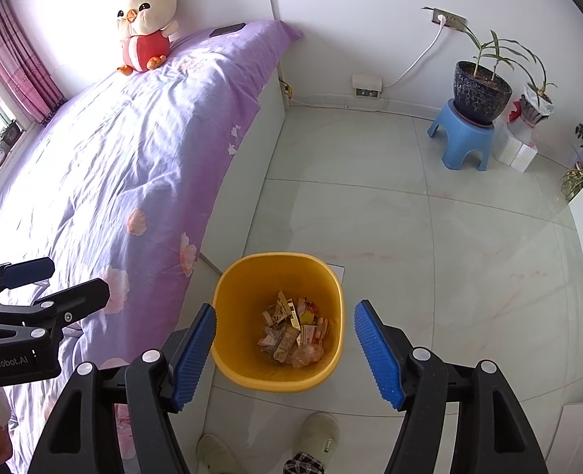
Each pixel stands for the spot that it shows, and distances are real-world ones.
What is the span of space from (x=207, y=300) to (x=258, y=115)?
0.650m

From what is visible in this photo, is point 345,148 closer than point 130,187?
No

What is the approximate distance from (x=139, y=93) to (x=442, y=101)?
1349 millimetres

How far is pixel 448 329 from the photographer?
2.067 feet

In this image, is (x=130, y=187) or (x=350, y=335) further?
(x=350, y=335)

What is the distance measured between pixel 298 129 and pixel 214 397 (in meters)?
1.142

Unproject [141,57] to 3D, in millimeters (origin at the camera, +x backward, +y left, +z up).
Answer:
(-707, 634, 772)

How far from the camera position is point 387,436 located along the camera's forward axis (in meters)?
0.511

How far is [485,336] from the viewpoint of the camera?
589 millimetres

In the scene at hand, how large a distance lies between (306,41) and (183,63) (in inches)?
21.29

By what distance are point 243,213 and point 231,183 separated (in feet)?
0.437

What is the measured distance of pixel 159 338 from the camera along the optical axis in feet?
1.129

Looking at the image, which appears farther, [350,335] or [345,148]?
[345,148]

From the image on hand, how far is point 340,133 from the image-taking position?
1.061 meters

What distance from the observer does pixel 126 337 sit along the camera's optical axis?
295 millimetres

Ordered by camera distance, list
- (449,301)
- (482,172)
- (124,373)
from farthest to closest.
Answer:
(482,172)
(449,301)
(124,373)

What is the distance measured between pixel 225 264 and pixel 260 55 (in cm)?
68.6

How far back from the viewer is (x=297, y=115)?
3.787 feet

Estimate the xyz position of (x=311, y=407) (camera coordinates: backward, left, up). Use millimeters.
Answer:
(-591, -59, -486)

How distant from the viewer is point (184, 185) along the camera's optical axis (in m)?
0.414

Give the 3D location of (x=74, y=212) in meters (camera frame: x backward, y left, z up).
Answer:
(-0.452, 0.550, 0.067)

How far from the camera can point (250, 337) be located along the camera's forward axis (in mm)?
515

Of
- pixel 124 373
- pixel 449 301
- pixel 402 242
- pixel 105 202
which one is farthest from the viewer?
pixel 402 242
